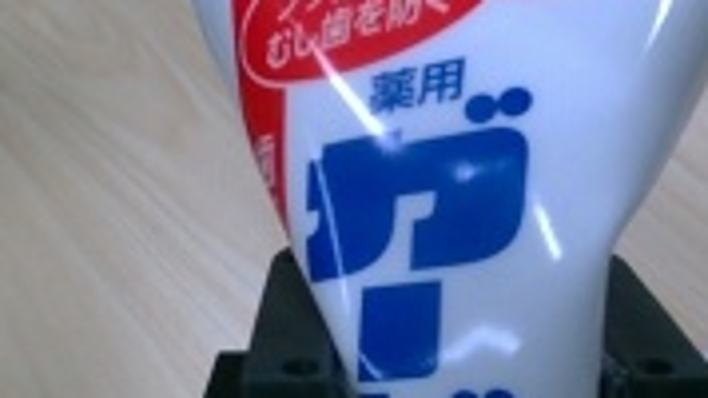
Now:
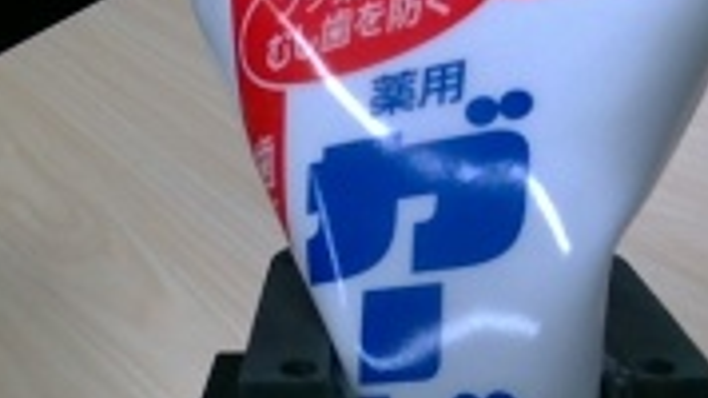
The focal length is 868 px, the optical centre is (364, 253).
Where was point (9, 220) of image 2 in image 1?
[25, 29]
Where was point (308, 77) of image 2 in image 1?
moved
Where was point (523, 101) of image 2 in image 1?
moved
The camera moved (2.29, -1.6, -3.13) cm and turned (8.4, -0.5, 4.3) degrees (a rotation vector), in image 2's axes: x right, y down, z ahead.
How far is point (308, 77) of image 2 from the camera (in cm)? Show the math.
Match in image 1: it moved, so can't triangulate
Estimated depth ≈ 8.2 cm
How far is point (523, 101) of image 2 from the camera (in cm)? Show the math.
Match in image 1: it moved, so can't triangulate
Estimated depth ≈ 7.6 cm
